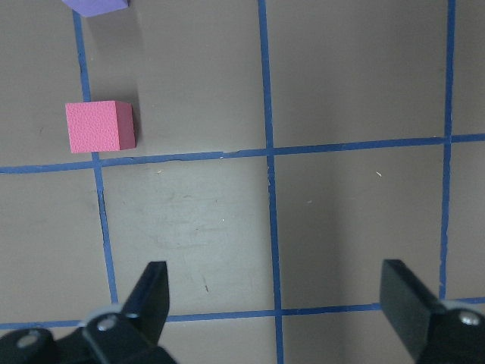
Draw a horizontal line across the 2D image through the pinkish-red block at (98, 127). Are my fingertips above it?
no
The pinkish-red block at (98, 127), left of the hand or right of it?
left
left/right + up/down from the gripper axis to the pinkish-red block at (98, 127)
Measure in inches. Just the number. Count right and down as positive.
(-7.7, -1.8)
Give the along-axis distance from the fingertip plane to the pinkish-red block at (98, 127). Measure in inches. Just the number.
10.7
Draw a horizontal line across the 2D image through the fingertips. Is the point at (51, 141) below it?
no
